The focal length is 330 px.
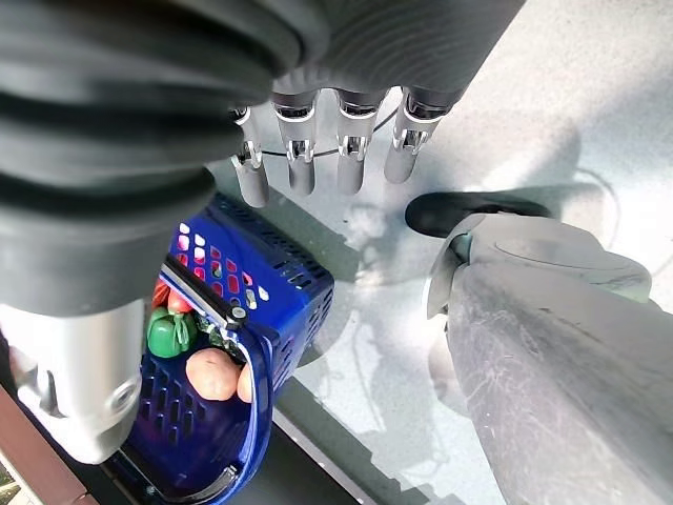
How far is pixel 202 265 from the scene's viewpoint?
1.587ft

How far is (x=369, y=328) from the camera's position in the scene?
2.228ft

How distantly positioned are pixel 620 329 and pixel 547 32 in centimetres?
55.7

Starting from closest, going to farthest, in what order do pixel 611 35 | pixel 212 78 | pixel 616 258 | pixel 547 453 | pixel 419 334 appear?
pixel 212 78
pixel 547 453
pixel 616 258
pixel 611 35
pixel 419 334

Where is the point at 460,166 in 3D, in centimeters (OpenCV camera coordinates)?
(22.8, -16.6, 54.4)

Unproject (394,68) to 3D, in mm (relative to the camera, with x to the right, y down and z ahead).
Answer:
(19, -51, 86)

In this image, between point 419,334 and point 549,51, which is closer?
point 549,51

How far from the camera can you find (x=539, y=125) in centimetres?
49.6

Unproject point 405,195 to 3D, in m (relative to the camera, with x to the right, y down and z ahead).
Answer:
(0.151, -0.129, 0.584)

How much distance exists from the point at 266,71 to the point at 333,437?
2.751 ft

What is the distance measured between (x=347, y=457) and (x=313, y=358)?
25.2 centimetres

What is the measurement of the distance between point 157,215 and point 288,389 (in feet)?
2.632

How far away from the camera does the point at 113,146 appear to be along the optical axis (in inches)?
1.77

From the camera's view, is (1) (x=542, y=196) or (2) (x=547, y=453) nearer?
(2) (x=547, y=453)

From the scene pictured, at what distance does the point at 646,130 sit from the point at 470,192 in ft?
0.757

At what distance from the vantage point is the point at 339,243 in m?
0.651

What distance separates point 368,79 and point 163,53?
0.059 m

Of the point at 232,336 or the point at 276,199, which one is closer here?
the point at 232,336

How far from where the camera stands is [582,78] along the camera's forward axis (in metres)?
0.466

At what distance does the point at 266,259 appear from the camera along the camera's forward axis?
488 millimetres

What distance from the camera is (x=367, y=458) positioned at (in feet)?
2.500

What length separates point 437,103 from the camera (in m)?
0.120

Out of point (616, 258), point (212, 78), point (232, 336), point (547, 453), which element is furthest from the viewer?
point (232, 336)
